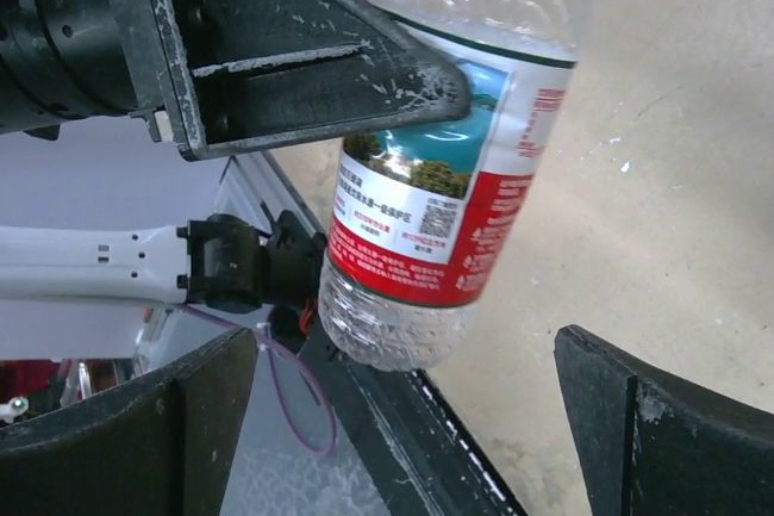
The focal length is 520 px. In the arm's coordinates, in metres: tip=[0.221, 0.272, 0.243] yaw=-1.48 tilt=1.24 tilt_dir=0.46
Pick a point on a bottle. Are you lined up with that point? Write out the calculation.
Bottle: at (432, 178)
Where the gripper would land if lowered straight down: (686, 353)
Offset right in the picture ≈ 0.005 m, ignoring height (the point only appears left of the landing spot because of the viewpoint)
Offset up in the picture ≈ 0.048 m
Picture right, in the arm's axes = (cos(yaw), sin(yaw)) = (cos(-1.48), sin(-1.48)) = (0.091, -0.996)
Picture up, in the arm's axes = (-sin(yaw), cos(yaw)) = (0.996, 0.091)
Move = offset right × picture right + offset up × picture up = 0.005 × (0.091, -0.996) + 0.048 × (0.996, 0.091) = (0.048, -0.001) m
Target = tip + move = (0.221, 0.272) + (0.048, -0.001) = (0.269, 0.271) m
Length of the move = √(0.048² + (-0.001)²) = 0.048 m
Lined up (within 0.02 m)? 0.048 ≥ 0.02, so no
